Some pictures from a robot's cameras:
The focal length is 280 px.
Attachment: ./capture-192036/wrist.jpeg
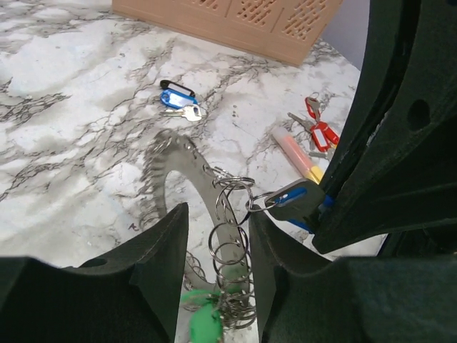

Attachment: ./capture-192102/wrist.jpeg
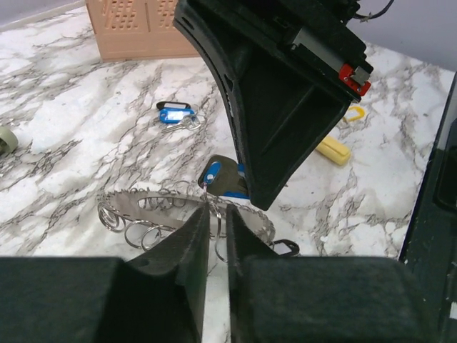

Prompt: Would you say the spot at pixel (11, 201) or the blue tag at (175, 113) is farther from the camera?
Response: blue tag at (175, 113)

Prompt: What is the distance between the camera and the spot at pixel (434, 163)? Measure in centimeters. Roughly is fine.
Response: 38

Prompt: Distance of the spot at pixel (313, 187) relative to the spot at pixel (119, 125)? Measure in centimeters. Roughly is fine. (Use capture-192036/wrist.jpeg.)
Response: 26

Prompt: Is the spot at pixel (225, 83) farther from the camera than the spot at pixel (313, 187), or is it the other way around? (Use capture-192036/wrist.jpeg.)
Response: spot at pixel (225, 83)

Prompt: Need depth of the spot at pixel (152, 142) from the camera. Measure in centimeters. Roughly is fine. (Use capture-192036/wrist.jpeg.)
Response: 32

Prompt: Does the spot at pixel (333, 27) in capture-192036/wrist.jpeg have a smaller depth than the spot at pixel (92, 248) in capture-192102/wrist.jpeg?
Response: No.

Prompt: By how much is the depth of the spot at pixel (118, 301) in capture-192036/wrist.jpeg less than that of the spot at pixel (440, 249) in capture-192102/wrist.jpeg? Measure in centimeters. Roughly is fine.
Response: 24

